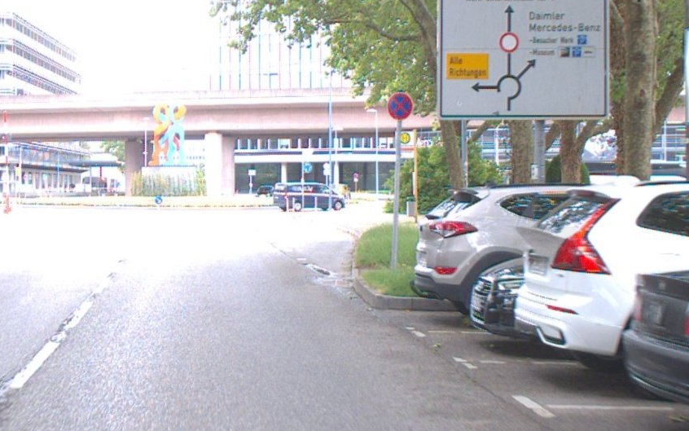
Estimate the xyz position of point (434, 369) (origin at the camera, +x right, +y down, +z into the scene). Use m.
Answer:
(0.78, 1.28, 11.64)

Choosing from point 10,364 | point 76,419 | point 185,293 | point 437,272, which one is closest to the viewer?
point 76,419

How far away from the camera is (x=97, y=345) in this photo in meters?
13.1

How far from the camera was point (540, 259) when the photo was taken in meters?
11.3

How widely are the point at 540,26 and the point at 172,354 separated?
9.45m

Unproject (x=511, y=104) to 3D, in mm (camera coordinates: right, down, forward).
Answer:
(2457, -1564, 19749)

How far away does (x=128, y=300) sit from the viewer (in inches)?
711

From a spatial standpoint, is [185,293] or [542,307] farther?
[185,293]

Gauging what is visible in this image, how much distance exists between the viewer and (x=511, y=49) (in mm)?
19724

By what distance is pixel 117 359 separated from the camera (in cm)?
1196

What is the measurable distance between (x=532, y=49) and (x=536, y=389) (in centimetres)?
991

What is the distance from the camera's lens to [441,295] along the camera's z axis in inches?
602

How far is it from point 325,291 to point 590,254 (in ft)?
33.0

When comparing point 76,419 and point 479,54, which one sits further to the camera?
point 479,54

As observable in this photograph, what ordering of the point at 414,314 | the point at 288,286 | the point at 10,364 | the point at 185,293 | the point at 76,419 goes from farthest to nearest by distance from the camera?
the point at 288,286, the point at 185,293, the point at 414,314, the point at 10,364, the point at 76,419

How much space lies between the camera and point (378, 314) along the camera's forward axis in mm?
16757

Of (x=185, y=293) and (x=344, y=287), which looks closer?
(x=185, y=293)

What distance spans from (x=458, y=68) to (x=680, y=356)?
1188cm

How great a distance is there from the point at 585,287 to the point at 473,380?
1.25 m

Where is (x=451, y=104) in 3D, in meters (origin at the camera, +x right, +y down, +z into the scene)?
(1.58, -1.57, 19.75)

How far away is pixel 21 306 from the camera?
17.3m

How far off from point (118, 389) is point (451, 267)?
237 inches

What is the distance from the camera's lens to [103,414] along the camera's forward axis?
8885mm
